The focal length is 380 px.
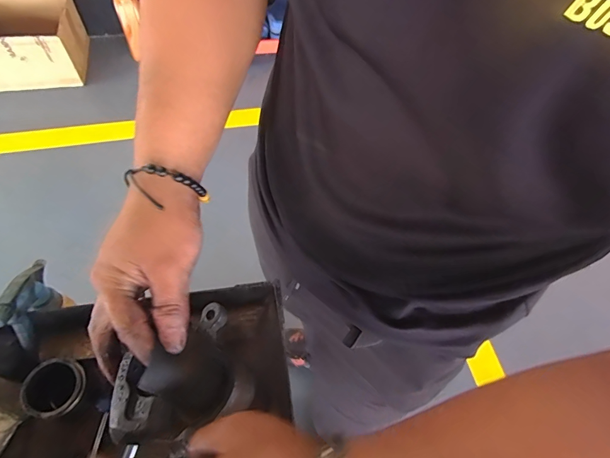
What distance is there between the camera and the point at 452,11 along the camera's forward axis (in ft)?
0.495

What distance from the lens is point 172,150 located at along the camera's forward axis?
0.277 metres

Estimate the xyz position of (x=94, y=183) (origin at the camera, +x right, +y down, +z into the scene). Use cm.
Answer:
(-83.1, -18.1, 150.1)

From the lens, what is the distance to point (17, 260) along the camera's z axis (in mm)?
1326

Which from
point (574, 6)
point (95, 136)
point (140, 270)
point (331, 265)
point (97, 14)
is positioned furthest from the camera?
point (97, 14)

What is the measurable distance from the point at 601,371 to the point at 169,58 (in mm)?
363

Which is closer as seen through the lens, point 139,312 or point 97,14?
point 139,312

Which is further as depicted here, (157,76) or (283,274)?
(283,274)

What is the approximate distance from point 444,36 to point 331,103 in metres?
0.095

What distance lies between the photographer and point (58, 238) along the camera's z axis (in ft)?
4.576

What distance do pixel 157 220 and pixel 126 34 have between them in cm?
181.1

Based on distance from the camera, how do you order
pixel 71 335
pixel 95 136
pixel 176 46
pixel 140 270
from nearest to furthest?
pixel 140 270
pixel 176 46
pixel 71 335
pixel 95 136

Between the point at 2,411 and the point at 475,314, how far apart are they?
18.61 inches

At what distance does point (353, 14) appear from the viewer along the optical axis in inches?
7.53

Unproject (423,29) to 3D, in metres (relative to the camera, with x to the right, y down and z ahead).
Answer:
(0.051, -0.086, 0.164)

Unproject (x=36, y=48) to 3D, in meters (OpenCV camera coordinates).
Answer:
(-1.071, -0.719, 1.516)

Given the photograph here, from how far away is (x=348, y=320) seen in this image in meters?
0.426

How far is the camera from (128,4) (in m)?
1.538

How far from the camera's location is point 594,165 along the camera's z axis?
14.8cm

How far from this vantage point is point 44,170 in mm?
1477

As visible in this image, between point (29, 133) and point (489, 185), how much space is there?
1.859 metres

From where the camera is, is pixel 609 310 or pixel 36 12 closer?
pixel 609 310

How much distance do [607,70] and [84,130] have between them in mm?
1808
